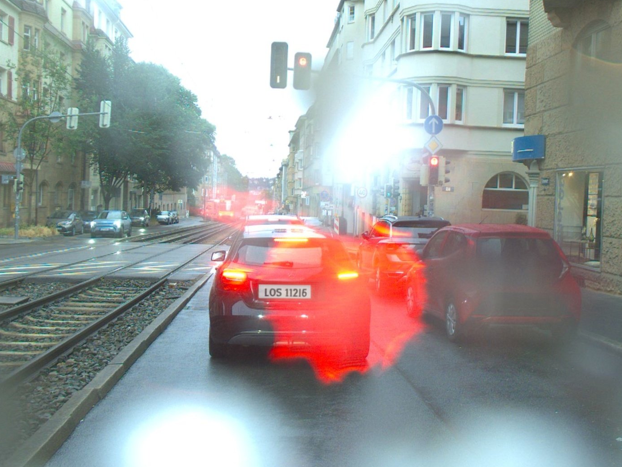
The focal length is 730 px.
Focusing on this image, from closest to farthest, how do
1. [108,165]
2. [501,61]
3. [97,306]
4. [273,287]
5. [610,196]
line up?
1. [273,287]
2. [97,306]
3. [610,196]
4. [501,61]
5. [108,165]

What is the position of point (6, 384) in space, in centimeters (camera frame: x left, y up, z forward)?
(267, -125, 631)

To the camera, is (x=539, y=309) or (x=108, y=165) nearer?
(x=539, y=309)

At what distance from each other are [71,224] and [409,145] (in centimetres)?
2131

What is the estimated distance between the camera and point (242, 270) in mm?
7571

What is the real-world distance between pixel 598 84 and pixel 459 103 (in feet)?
74.1

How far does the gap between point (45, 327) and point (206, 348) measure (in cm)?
330

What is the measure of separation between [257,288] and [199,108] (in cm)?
7269

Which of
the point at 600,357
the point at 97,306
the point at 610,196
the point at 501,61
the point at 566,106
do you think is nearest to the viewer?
the point at 600,357

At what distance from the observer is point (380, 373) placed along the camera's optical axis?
7.43 metres

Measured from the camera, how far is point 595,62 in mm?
16068

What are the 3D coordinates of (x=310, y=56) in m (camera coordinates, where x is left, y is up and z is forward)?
(0.01, 5.05, 21.67)

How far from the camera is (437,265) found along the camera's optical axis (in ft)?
34.1

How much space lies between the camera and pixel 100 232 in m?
42.7

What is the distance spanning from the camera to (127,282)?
1643 centimetres

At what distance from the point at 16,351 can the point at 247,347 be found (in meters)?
3.17

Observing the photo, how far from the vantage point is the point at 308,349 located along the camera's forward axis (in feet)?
27.5

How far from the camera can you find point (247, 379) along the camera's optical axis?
7.52 meters

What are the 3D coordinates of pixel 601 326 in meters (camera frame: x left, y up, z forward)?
(-3.95, -1.20, 10.06)

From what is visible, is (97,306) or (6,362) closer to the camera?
(6,362)

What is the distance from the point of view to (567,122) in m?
17.1

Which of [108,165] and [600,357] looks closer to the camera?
[600,357]

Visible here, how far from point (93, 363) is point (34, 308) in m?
4.78
